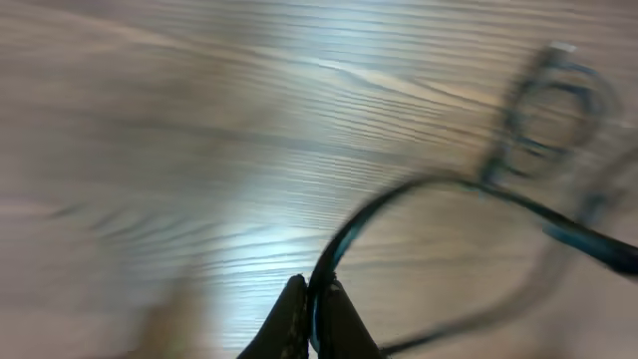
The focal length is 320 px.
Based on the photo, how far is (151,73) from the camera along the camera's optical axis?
262 millimetres

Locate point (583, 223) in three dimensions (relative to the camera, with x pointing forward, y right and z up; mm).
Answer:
(387, 319, -53)

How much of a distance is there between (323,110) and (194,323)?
270 millimetres

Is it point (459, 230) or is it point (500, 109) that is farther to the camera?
point (459, 230)

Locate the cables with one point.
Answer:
[400,187]

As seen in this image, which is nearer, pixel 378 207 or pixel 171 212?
pixel 171 212

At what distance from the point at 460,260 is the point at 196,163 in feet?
1.015

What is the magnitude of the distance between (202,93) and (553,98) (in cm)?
33.9

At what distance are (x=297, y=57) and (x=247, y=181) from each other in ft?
0.397

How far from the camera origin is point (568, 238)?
0.392 metres

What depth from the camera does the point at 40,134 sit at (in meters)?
0.265

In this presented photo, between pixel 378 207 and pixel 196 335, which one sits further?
pixel 196 335

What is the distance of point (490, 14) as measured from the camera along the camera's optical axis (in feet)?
0.938

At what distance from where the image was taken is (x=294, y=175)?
31.1 cm

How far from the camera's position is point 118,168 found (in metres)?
0.284

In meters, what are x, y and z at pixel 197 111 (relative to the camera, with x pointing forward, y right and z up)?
(0.277, -0.105, 0.059)

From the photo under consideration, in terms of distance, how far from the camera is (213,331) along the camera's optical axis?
0.362 metres

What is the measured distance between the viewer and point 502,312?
420 millimetres
